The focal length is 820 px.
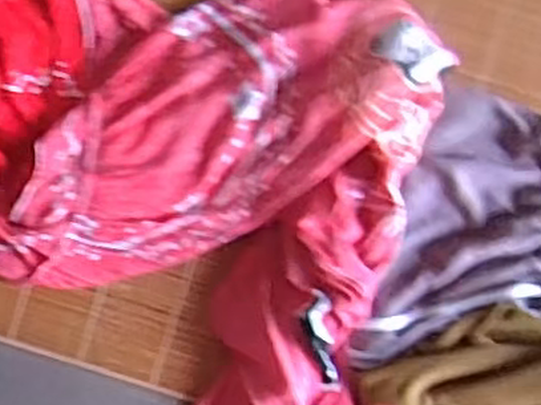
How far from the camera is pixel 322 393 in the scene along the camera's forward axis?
0.631 m

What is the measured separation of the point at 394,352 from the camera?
640 millimetres

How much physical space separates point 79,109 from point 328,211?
0.202 metres

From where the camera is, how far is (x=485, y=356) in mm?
643

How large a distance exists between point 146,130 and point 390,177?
18.4 cm

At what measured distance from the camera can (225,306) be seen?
63.8 centimetres

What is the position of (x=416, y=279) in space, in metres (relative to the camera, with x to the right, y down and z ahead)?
(0.112, 0.061, 0.657)

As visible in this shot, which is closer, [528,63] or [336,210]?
[336,210]

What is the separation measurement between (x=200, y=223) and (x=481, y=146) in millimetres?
230

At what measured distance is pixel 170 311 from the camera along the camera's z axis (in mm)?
643

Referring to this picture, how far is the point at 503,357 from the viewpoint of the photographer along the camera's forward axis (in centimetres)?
64.0

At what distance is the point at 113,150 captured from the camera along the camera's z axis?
0.614 metres

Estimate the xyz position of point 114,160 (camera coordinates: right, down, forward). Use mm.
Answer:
(-118, -32, 615)

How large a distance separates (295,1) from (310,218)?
0.549ft

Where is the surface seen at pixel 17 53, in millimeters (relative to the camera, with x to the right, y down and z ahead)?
(-197, -116, 632)

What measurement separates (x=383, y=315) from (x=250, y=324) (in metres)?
0.105

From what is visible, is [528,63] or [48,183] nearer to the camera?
[48,183]

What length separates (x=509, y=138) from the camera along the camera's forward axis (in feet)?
2.227

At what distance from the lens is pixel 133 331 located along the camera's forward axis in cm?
63.8

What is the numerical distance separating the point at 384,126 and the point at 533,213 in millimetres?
146
